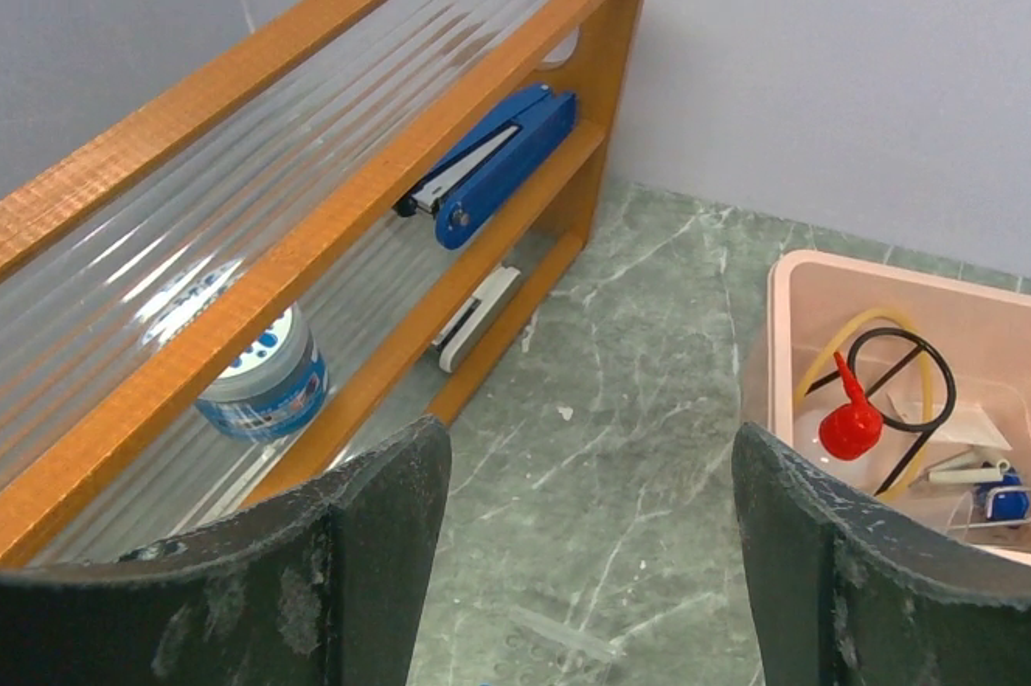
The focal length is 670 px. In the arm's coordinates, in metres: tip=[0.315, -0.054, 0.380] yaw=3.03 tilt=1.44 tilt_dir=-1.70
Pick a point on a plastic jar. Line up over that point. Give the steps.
Plastic jar: pixel (264, 384)
Spot straight below the gripper: (507, 652)
Error right in the picture ~ -0.129 m
Error up in the picture ~ 0.081 m
Picture right, in the arm's axes = (cos(yaw), sin(yaw)) = (cos(3.03), sin(3.03)) = (-0.994, 0.111)
Picture up, in the arm's axes = (-sin(yaw), cos(yaw)) = (-0.111, -0.994)
Move = error right * picture right + error up * picture up = -0.129 * (-0.994, 0.111) + 0.081 * (-0.111, -0.994) = (0.119, -0.095) m
Target = tip + move = (0.315, -0.054) + (0.119, -0.095) = (0.434, -0.149) m
Distance to move = sqrt(0.119**2 + (-0.095)**2) = 0.152 m
Already lined up (within 0.02 m)? 0.152 >= 0.02, so no
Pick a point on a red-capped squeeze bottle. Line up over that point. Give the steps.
Red-capped squeeze bottle: pixel (851, 426)
Spot straight below the gripper: (507, 652)
Error right in the picture ~ 0.200 m
Error up in the picture ~ 0.123 m
Picture right, in the arm's axes = (cos(yaw), sin(yaw)) = (cos(3.03), sin(3.03)) = (-0.994, 0.111)
Picture up, in the arm's axes = (-sin(yaw), cos(yaw)) = (-0.111, -0.994)
Move = error right * picture right + error up * picture up = 0.200 * (-0.994, 0.111) + 0.123 * (-0.111, -0.994) = (-0.212, -0.100) m
Target = tip + move = (0.315, -0.054) + (-0.212, -0.100) = (0.103, -0.154) m
Distance to move = sqrt((-0.212)**2 + (-0.100)**2) = 0.234 m
Already lined up (within 0.02 m)? 0.234 >= 0.02, so no
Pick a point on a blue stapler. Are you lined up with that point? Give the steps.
Blue stapler: pixel (489, 154)
Spot straight below the gripper: (507, 652)
Error right in the picture ~ -0.047 m
Error up in the picture ~ 0.268 m
Picture right, in the arm's axes = (cos(yaw), sin(yaw)) = (cos(3.03), sin(3.03)) = (-0.994, 0.111)
Picture up, in the arm's axes = (-sin(yaw), cos(yaw)) = (-0.111, -0.994)
Move = error right * picture right + error up * picture up = -0.047 * (-0.994, 0.111) + 0.268 * (-0.111, -0.994) = (0.017, -0.272) m
Target = tip + move = (0.315, -0.054) + (0.017, -0.272) = (0.332, -0.326) m
Distance to move = sqrt(0.017**2 + (-0.272)**2) = 0.273 m
Lined up (within 0.02 m)? 0.273 >= 0.02, so no
